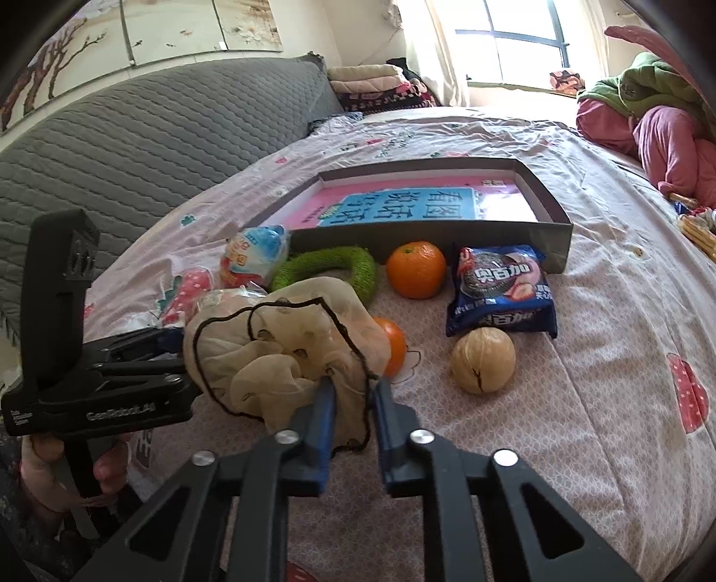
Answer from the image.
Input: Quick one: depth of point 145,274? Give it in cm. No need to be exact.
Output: Approximately 31 centimeters
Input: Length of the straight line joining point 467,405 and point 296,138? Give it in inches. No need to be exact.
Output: Approximately 55 inches
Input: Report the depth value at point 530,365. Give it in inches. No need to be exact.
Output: Approximately 5 inches
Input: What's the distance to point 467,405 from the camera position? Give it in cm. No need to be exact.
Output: Approximately 12 centimeters
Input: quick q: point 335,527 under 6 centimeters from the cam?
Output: No
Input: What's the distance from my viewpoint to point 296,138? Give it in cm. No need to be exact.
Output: Approximately 114 centimeters
